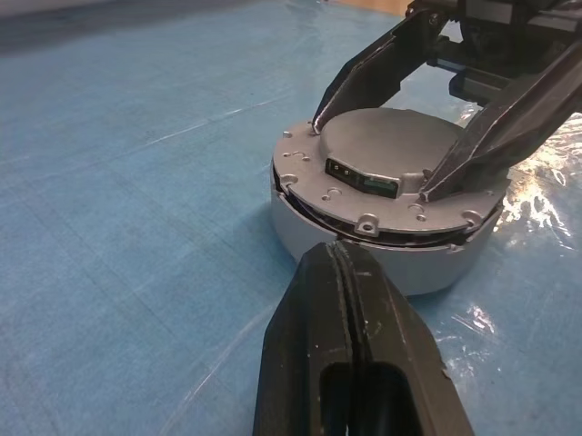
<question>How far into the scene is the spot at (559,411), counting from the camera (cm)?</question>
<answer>Approx. 10.7 cm.</answer>
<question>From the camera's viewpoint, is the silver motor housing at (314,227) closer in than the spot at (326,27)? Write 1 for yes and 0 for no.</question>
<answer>1</answer>
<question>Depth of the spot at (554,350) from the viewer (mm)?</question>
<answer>Approx. 122 mm.</answer>
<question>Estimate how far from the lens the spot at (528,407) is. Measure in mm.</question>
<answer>Approx. 108 mm.</answer>
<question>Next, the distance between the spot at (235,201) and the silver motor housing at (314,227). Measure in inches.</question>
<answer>Approx. 2.9 in.</answer>
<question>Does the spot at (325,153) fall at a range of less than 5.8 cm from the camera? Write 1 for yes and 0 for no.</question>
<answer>0</answer>
